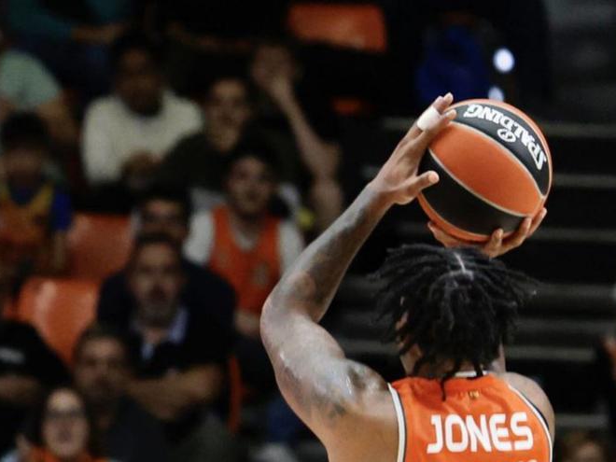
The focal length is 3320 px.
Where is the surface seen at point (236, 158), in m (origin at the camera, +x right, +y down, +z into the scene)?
(-0.40, -0.40, 18.43)

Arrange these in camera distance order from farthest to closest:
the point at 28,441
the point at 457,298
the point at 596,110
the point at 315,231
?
the point at 596,110
the point at 315,231
the point at 28,441
the point at 457,298

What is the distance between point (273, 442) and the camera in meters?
16.8

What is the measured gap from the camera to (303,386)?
797 cm

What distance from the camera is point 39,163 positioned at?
18.7 metres

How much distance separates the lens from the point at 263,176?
60.0 feet

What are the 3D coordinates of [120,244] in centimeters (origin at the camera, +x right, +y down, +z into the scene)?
(-106, 7, 1889)

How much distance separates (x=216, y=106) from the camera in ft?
63.5

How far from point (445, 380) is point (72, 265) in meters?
11.1

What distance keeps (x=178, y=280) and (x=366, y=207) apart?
9137mm

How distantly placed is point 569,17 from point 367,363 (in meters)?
6.04

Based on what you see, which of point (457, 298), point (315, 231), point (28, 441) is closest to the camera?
point (457, 298)

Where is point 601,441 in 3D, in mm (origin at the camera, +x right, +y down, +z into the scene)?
(1388, 998, 15688)

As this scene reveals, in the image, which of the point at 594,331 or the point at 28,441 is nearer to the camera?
the point at 28,441

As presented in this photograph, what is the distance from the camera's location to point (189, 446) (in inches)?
641

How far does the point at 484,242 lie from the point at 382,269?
390 mm

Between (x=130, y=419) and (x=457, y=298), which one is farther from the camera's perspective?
(x=130, y=419)

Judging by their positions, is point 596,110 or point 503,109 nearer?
point 503,109

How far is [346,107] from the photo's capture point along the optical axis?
20764 millimetres

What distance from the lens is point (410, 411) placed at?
25.6 feet

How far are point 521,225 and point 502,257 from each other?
10.1 meters

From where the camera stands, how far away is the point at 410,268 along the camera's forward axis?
7.89 meters

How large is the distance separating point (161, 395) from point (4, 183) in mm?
2578
